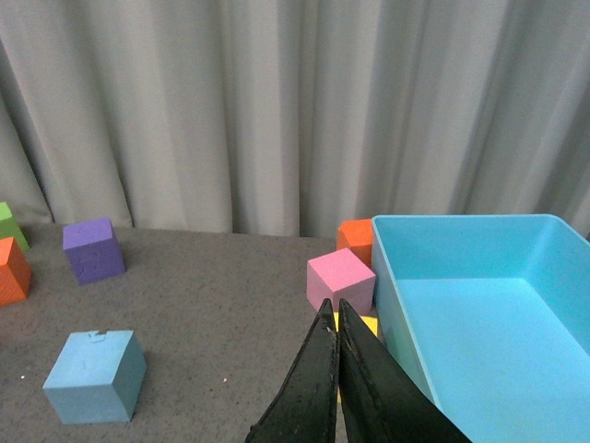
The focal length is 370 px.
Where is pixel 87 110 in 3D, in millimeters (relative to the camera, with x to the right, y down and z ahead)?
(-287, -160, 502)

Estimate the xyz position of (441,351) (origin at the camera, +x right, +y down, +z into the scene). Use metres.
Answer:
(0.163, 0.140, 0.408)

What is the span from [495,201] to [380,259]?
0.976 feet

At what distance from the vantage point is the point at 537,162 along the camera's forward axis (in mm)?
509

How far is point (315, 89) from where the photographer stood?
0.52m

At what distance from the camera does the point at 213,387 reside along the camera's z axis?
37.1 cm

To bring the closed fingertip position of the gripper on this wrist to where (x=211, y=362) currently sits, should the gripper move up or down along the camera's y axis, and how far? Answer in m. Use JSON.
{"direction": "down", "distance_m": 0.125}

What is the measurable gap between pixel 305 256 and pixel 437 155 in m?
0.24

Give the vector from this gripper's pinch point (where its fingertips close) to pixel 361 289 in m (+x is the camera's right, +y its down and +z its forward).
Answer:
(0.068, 0.050, 0.322)

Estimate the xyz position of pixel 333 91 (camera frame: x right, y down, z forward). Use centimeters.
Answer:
(5.3, -18.8, 51.4)

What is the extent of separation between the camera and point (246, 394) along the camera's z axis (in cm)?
36.4

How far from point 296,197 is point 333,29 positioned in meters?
0.24

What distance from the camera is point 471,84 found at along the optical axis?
0.46 m

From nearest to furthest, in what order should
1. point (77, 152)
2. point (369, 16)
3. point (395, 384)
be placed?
point (395, 384) → point (369, 16) → point (77, 152)

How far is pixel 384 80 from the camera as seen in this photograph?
49.6 centimetres

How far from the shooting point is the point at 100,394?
313 mm

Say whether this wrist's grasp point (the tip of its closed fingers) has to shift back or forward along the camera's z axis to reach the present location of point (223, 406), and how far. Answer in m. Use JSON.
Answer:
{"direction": "forward", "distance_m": 0.253}

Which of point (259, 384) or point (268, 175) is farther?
point (268, 175)

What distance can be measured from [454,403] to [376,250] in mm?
173

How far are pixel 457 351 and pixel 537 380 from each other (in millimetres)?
79

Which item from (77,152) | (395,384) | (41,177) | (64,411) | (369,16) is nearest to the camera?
(395,384)

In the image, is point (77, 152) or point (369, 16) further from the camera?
point (77, 152)

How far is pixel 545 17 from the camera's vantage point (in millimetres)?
454

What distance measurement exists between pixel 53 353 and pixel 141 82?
1.151 ft

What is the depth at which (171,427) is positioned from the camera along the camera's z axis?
13.22 inches

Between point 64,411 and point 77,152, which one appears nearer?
point 64,411

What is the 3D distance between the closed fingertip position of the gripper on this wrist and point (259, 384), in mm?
310
